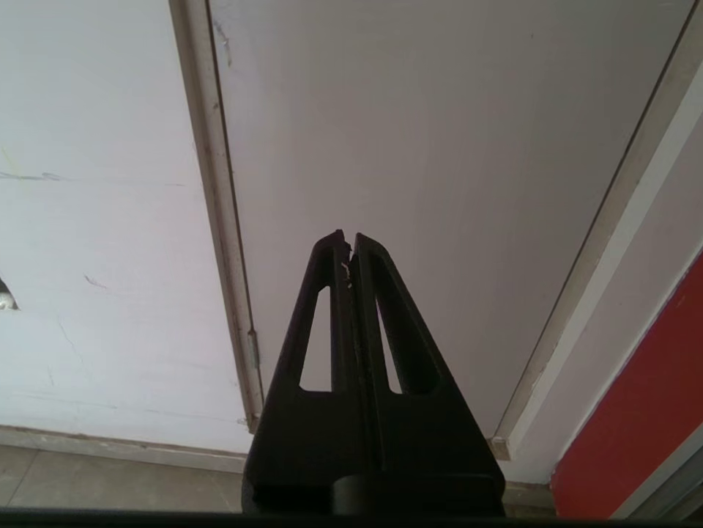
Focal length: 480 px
**Work out how far the surface at x=326, y=126 is from the camera's viewpoint. Answer in inches. Just the number.**
23.9

**Based on this photo, what's the distance between the surface at x=30, y=396 and the surface at x=633, y=276, in inches? Just the number.**
47.1

**Let me know the depth of the white panel at x=422, y=147. Answer in inches. Just the number.**
24.4

**the depth at the surface at x=30, y=396, in inches? Just the number.**
39.8

